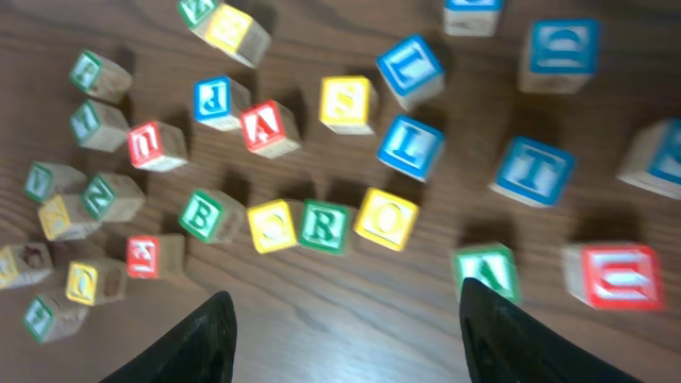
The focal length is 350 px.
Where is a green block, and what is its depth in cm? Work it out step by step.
Location: (325, 228)
Edge pixels: (320, 250), (329, 204)
Apparent size = √((329 − 320)² + (250 − 204)²) = 47 px
Real size ≈ 3.0 cm
Depth = focal length × real size / apparent size = 350 × 3.0 / 47 = 22.3 cm
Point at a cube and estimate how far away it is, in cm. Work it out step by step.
Location: (410, 149)
Edge pixels: (386, 134), (436, 159)
Apparent size = √((436 − 386)² + (159 − 134)²) = 56 px
Real size ≈ 3.4 cm
Depth = focal length × real size / apparent size = 350 × 3.4 / 56 = 21.2 cm
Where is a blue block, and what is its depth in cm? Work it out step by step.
Location: (533, 177)
Edge pixels: (523, 200), (546, 145)
Apparent size = √((546 − 523)² + (200 − 145)²) = 60 px
Real size ≈ 3.2 cm
Depth = focal length × real size / apparent size = 350 × 3.2 / 60 = 18.7 cm
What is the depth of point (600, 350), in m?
0.195
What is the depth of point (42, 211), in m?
0.299
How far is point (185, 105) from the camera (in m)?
0.298
